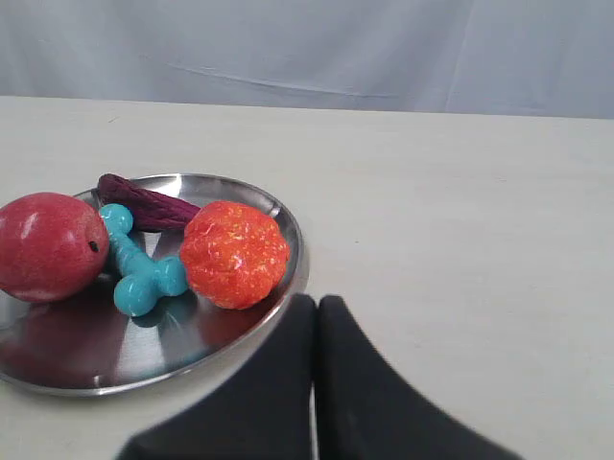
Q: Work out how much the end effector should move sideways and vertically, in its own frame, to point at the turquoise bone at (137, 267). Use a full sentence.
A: To line the gripper up with the turquoise bone at (137, 267) in its own frame, it should move 5 in left and 4 in down.
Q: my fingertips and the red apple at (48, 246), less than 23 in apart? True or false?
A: True.
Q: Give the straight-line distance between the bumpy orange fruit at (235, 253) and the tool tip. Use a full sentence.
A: The bumpy orange fruit at (235, 253) is located 9 in from the end effector's fingertips.
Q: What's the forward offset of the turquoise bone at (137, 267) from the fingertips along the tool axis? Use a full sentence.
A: The turquoise bone at (137, 267) lies ahead of the gripper tips, along the gripper axis, by 9 in.
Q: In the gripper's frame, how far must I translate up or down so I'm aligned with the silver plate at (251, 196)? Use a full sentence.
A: The up/down move of the end effector in its own frame that lines it up with the silver plate at (251, 196) is 3 in down.
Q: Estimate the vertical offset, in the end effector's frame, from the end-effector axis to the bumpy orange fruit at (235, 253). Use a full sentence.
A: The up/down move of the end effector in its own frame that lines it up with the bumpy orange fruit at (235, 253) is 3 in down.
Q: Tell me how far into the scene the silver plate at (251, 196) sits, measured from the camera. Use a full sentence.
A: The silver plate at (251, 196) lies at roughly 19 in from the camera.
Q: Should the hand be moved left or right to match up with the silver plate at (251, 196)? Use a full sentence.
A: To bring the tool in line with the silver plate at (251, 196), nudge it left.
